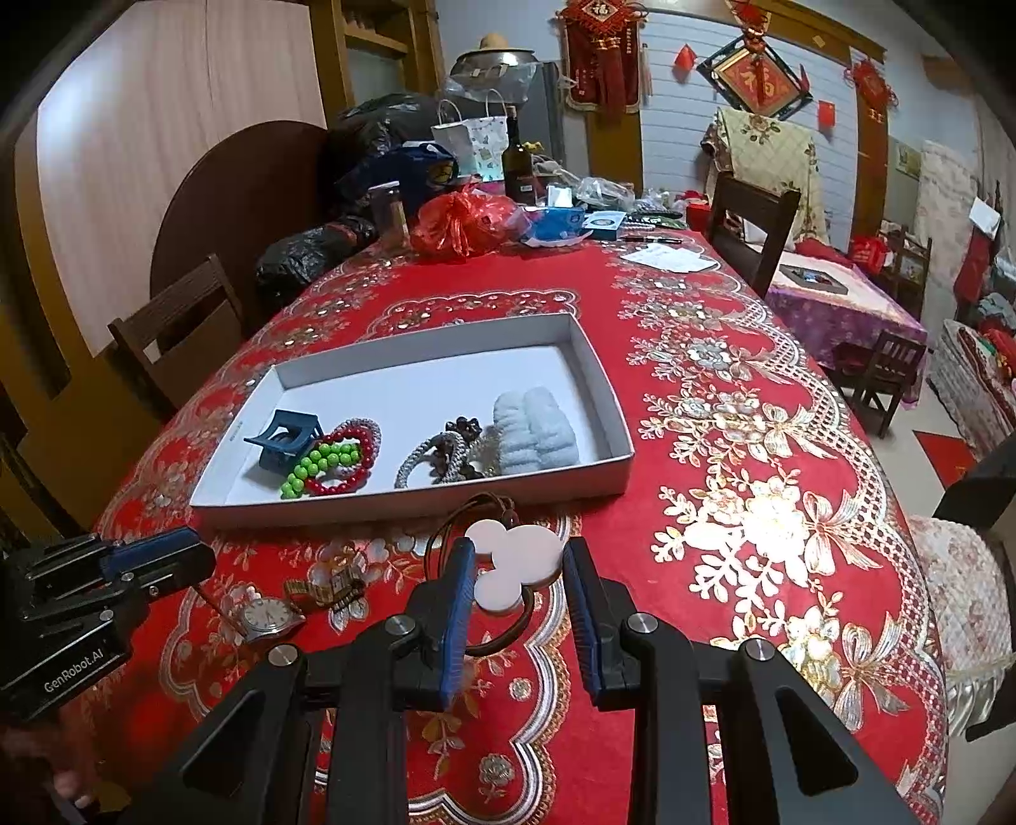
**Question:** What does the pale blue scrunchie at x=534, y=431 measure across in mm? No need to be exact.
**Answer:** 45 millimetres, roughly.

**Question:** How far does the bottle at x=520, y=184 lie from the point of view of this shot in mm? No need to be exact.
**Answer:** About 813 millimetres.

